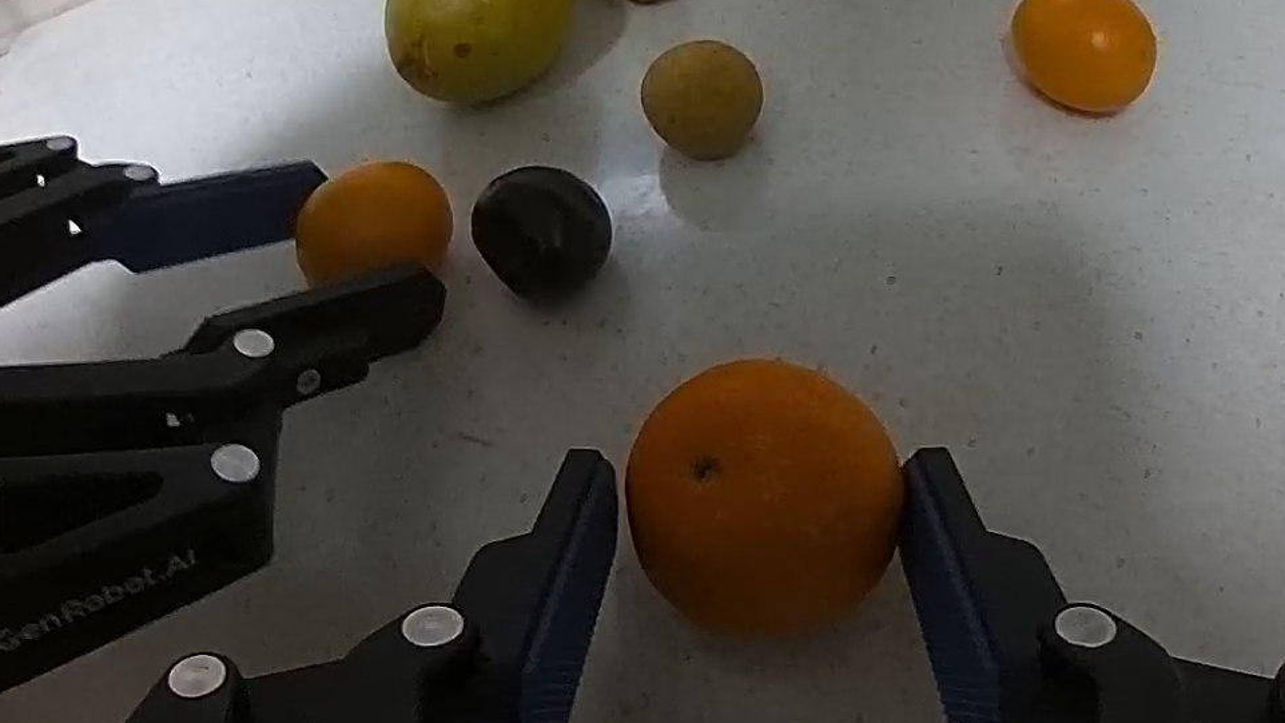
Along the camera's viewing axis, the dark fruit at pixel [540, 225] is 0.149 metres out.
Edge to edge, the dark fruit at pixel [540, 225] spans 0.027 metres.
